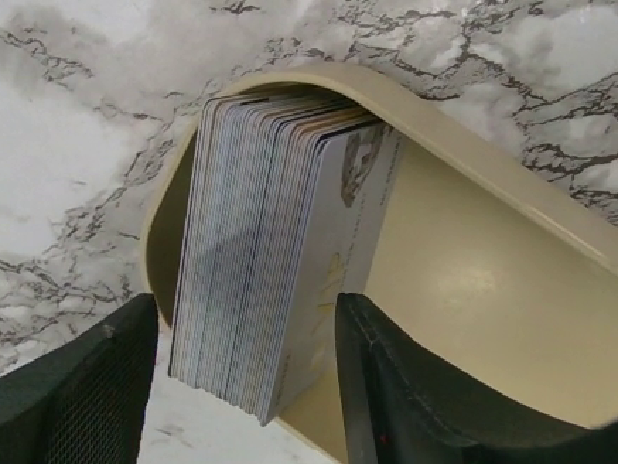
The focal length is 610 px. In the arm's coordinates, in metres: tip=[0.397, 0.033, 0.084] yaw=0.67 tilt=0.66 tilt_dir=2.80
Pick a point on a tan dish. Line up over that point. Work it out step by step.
Tan dish: pixel (514, 280)
Going straight down, the gripper lands at: (263, 289)
Gap right in the picture ≈ 0.061 m
Gap up in the picture ≈ -0.011 m
Picture right, in the arm's axes = (cos(yaw), sin(yaw)) = (cos(0.67), sin(0.67)) = (0.784, 0.621)
Picture up, in the arm's axes = (-sin(yaw), cos(yaw)) = (-0.621, 0.784)
Move = gap right × picture right + gap up × picture up = 0.061 × (0.784, 0.621) + (-0.011) × (-0.621, 0.784) = (0.055, 0.029) m
Goal = tip + move = (0.397, 0.033) + (0.055, 0.029) = (0.452, 0.062) m
Length of the move = √(0.055² + 0.029²) = 0.062 m
Lined up to begin with (within 0.02 m)? 0.062 ≥ 0.02, so no
